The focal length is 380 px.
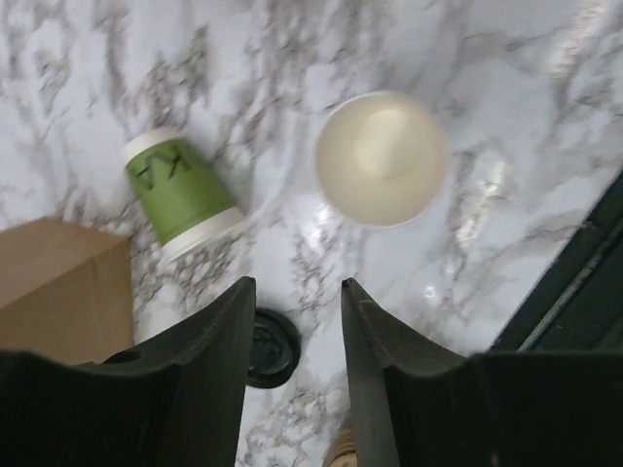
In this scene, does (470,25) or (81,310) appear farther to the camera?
(81,310)

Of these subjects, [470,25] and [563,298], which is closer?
[470,25]

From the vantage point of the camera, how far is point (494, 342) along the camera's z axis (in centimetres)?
38.9

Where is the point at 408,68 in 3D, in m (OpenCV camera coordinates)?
(0.079, -0.143, 0.319)

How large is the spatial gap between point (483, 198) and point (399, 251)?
3.57 inches

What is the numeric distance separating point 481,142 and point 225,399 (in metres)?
0.309

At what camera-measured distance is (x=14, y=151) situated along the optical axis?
0.447 m

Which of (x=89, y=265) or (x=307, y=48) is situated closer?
(x=307, y=48)

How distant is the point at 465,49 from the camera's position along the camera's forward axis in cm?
30.4

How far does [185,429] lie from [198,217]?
28.4cm

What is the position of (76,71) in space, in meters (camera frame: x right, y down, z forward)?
(-0.247, -0.173, 0.392)

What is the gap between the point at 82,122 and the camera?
0.411 m

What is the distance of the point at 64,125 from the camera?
418mm

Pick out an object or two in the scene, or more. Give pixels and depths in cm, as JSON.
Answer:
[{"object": "cream cup", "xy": [382, 159], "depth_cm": 35.0}, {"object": "green cup", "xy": [182, 195], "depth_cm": 33.4}, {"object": "brown paper bag", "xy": [58, 282], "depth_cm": 35.6}]

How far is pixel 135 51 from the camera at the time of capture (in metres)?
0.369

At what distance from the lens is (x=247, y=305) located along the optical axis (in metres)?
0.126

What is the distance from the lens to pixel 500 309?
374 millimetres

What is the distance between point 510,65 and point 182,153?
28.6 centimetres
